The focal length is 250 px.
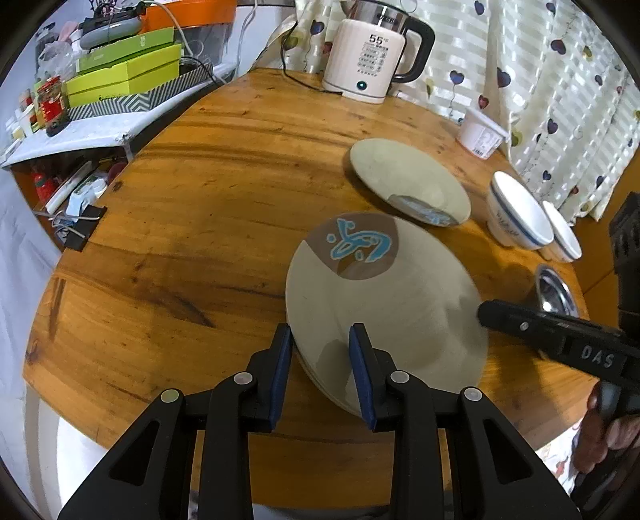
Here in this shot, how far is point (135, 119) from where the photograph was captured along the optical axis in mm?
256

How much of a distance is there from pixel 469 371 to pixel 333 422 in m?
0.096

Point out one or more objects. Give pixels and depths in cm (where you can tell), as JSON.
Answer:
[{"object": "kettle", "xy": [371, 55]}, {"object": "round wooden table", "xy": [192, 223], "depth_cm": 17.3}]

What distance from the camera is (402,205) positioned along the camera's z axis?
0.207m

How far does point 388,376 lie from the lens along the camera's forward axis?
0.076m

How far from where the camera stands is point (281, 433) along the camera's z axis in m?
0.112

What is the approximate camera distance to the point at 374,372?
81mm

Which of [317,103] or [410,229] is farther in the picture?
[317,103]

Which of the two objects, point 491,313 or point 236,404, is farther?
point 491,313

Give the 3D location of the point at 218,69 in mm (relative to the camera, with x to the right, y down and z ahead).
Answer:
(-259, -515, 441)

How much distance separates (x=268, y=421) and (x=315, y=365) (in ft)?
0.166

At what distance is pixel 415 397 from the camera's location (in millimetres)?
65

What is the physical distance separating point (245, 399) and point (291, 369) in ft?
0.216

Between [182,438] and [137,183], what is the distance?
235 mm

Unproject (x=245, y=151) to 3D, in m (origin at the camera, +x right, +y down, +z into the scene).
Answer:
(-0.078, -0.124, 0.234)

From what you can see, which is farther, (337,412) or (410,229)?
(410,229)

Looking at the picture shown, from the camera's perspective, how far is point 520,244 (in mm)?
212

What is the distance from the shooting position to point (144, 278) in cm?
14.1
